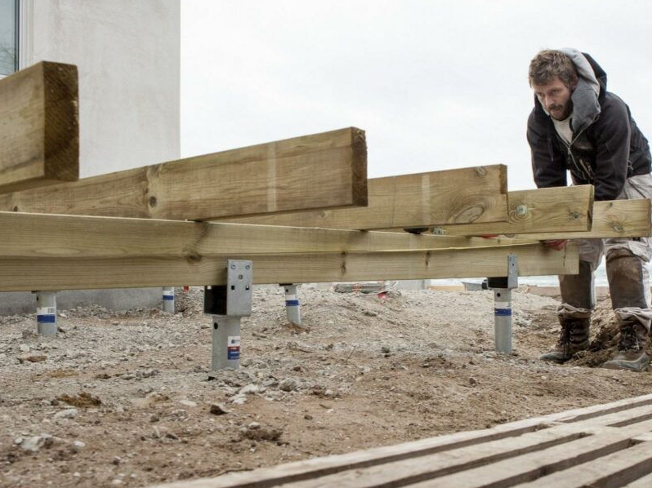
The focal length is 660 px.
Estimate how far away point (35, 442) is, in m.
2.034
